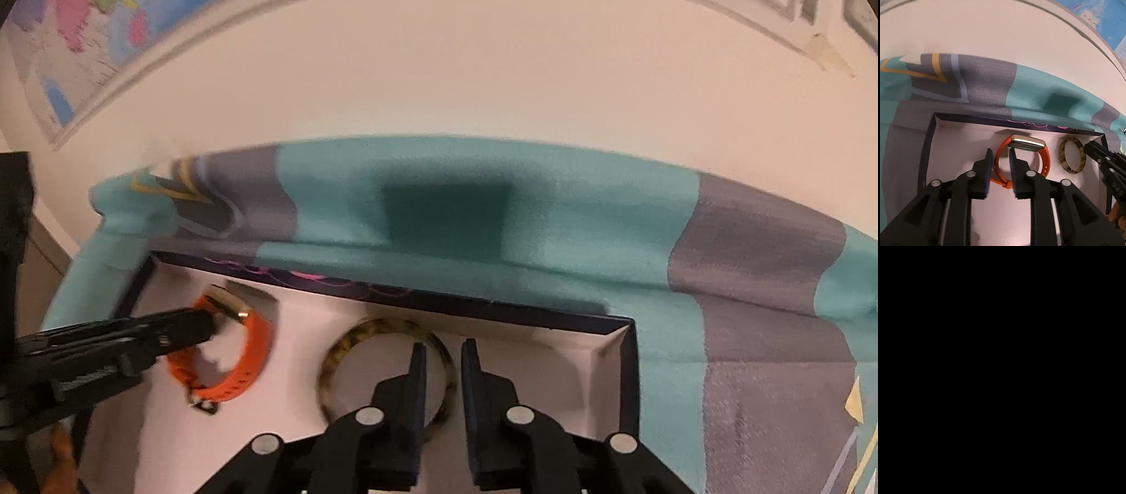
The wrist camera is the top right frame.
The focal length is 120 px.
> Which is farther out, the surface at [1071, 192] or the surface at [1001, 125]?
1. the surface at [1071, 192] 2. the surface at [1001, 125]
2.
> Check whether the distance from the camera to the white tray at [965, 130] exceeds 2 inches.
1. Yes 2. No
1.
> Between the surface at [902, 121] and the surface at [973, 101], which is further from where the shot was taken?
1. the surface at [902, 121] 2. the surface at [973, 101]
2.
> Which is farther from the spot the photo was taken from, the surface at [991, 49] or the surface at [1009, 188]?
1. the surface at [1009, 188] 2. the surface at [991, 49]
2.
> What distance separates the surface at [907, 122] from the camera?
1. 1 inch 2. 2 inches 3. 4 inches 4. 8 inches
3.
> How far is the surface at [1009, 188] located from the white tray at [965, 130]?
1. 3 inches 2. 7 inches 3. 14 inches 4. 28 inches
1.
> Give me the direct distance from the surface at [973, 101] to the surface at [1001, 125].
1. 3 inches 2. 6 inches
1.
